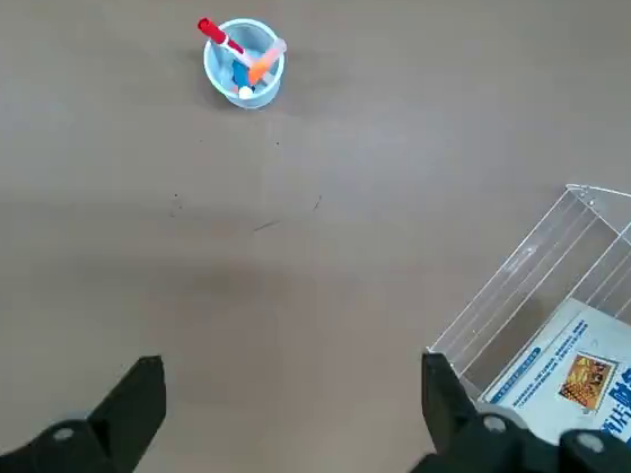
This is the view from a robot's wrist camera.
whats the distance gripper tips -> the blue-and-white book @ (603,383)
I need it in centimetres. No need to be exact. About 45cm from the blue-and-white book @ (603,383).
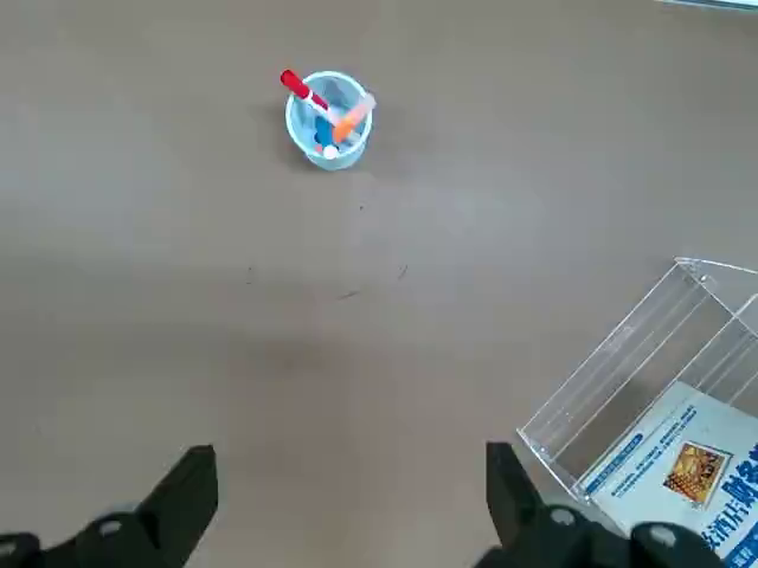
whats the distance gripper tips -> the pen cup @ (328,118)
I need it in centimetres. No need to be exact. About 42cm from the pen cup @ (328,118).
